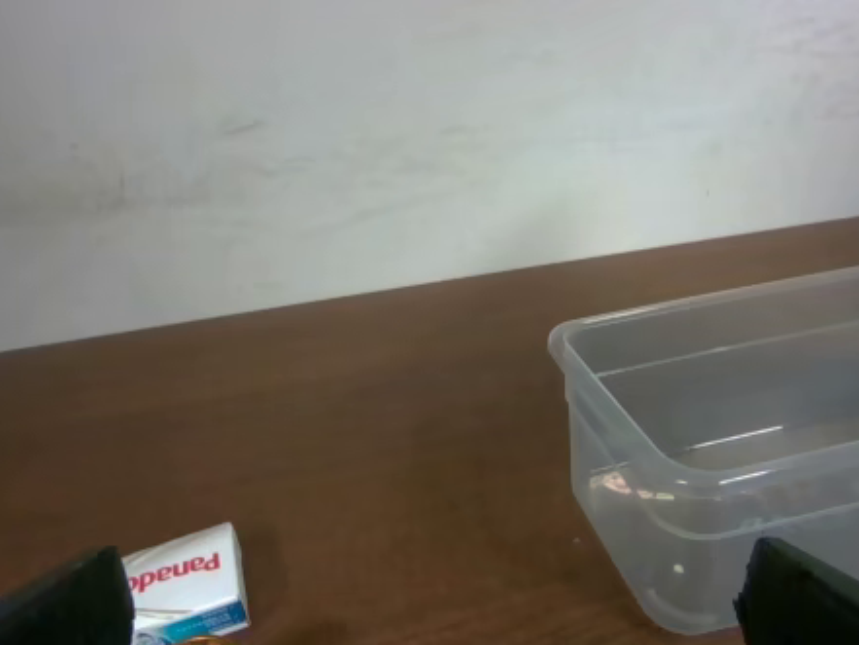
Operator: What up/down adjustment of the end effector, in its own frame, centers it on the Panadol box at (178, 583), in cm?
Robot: down 15.0 cm
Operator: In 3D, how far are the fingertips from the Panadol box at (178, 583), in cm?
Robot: 23.8 cm
